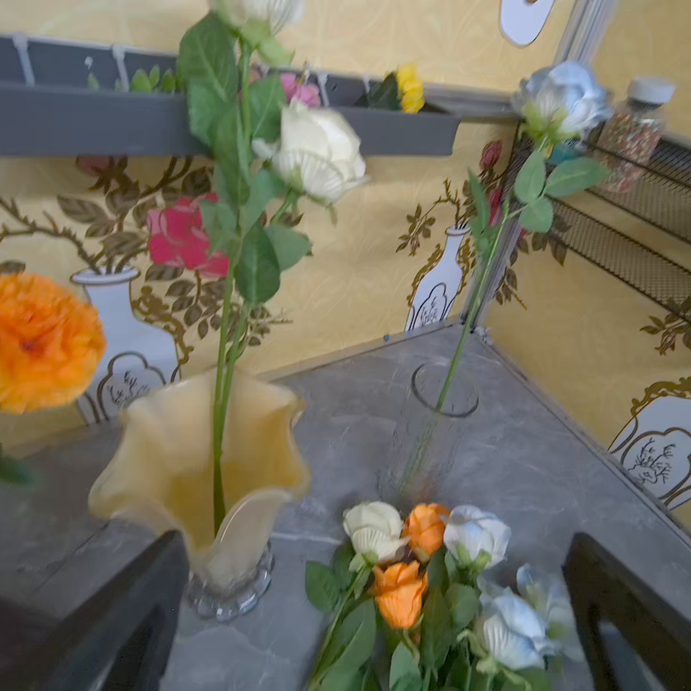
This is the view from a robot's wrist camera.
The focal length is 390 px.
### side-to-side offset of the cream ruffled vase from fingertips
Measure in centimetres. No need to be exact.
16 centimeters to the left or so.

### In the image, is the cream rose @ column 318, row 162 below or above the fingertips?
In the image, the cream rose @ column 318, row 162 is above the fingertips.

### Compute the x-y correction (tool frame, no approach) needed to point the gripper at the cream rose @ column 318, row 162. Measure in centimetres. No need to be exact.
You'd go 3 centimeters to the left and 7 centimeters up.

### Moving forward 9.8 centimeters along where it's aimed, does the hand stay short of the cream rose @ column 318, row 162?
yes

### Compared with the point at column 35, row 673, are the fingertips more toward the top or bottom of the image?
The fingertips are closer to the top edge than the point at column 35, row 673.

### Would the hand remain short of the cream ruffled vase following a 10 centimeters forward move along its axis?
yes

